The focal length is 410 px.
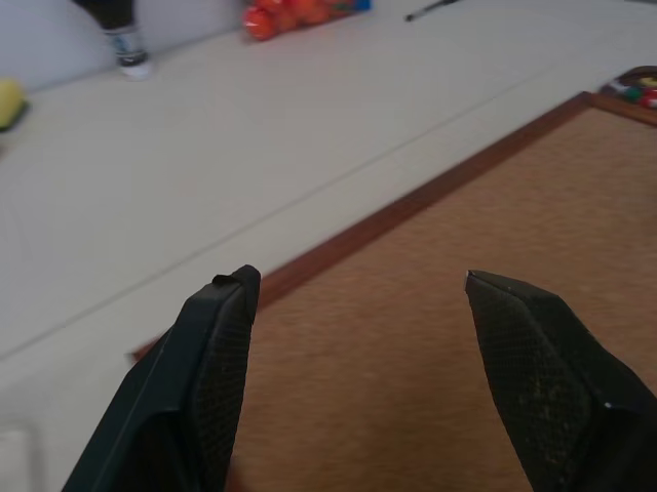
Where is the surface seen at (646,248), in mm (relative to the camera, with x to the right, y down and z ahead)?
(173, -1, 215)

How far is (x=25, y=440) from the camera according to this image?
0.182 meters

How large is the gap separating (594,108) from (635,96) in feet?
0.129

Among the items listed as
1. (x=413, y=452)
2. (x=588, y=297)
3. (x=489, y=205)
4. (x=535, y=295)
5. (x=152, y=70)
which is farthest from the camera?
(x=152, y=70)

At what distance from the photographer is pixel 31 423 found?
0.617 feet

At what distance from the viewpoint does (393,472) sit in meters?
0.150

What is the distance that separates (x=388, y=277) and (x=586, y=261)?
10.6 cm

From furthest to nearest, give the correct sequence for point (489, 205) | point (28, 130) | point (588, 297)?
point (28, 130)
point (489, 205)
point (588, 297)

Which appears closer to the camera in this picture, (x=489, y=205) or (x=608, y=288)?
(x=608, y=288)

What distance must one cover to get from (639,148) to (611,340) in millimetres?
177

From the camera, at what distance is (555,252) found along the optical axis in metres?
0.219

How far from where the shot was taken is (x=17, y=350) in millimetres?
220

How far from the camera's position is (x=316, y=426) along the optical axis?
167 mm

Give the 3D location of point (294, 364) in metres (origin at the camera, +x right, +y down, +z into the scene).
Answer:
(-0.015, 0.054, 0.188)

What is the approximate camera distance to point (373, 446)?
0.158 m

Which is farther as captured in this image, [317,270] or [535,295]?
[317,270]

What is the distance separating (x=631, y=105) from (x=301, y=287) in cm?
30.8

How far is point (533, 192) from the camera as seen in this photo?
0.257m

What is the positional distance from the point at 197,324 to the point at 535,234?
21.5cm

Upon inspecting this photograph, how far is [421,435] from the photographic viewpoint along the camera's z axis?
0.158 meters

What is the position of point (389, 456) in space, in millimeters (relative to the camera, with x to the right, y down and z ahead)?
(24, 80, 155)

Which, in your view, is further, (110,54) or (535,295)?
(110,54)

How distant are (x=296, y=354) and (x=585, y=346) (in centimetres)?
14.4
